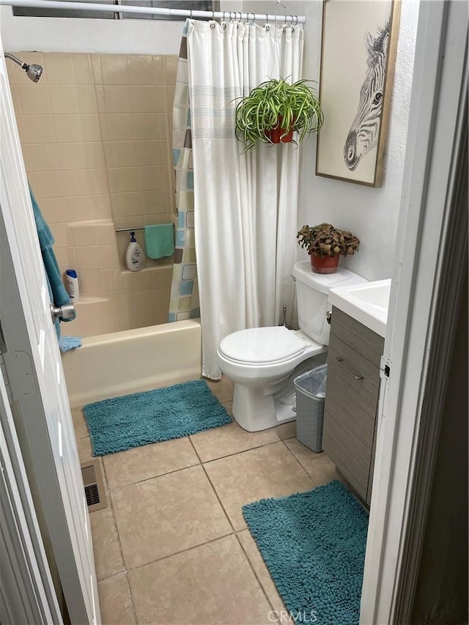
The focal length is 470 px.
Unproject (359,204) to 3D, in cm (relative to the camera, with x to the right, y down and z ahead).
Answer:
(58, -50, 218)

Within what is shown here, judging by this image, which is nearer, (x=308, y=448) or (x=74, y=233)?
(x=308, y=448)

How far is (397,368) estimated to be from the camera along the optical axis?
39.1 inches

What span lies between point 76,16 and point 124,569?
2934mm

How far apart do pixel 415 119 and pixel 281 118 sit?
1.44 metres

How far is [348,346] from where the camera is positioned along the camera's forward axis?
1.74 meters

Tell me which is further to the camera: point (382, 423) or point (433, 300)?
point (382, 423)

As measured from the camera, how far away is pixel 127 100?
2.91 meters

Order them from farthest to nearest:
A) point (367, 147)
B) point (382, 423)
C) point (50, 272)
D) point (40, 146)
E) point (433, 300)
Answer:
point (40, 146) → point (367, 147) → point (50, 272) → point (382, 423) → point (433, 300)

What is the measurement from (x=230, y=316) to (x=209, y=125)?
103 cm

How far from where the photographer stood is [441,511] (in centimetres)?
107

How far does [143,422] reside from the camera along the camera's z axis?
2412mm

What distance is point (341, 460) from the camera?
188 cm

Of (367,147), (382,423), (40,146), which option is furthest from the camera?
(40,146)

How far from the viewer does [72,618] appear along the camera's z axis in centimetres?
113

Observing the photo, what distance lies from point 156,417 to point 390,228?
1.47 meters

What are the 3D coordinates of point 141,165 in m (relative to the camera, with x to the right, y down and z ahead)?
(-0.61, -0.97, 3.08)

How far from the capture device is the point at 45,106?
2.78 metres

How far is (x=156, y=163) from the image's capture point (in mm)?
3109

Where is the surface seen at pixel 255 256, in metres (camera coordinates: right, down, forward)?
(0.12, -0.32, 2.67)

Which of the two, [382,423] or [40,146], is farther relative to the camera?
[40,146]

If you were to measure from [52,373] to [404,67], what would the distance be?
5.44 ft

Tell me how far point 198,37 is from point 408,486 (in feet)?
6.85
